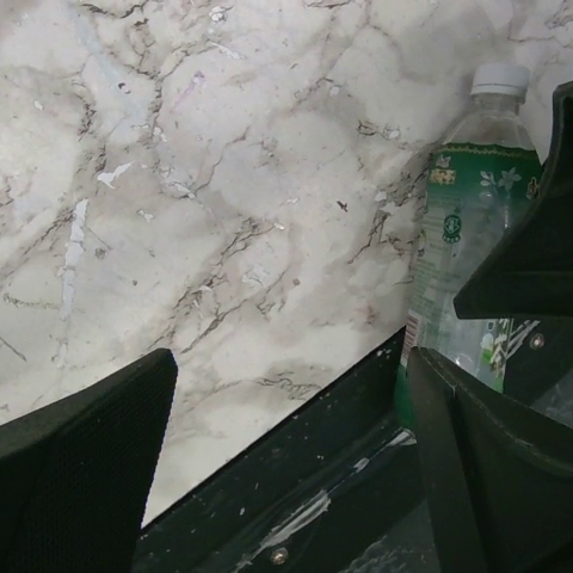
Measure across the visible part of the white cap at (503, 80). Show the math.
Physical span ≈ 3.2 cm
Endpoints: (474, 76), (527, 84)
Span in the image = √((527 − 474)² + (84 − 76)²) = 54 px
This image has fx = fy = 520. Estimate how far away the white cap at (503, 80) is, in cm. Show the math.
Distance from the camera = focal length × physical span ÷ span in the image = 520 × 3.2 ÷ 54 = 30.8 cm
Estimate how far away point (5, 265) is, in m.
0.25
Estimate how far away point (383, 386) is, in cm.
35.2
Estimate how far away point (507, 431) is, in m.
0.09
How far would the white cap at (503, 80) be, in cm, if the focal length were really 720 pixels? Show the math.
Distance from the camera = focal length × physical span ÷ span in the image = 720 × 3.2 ÷ 54 = 42.7 cm
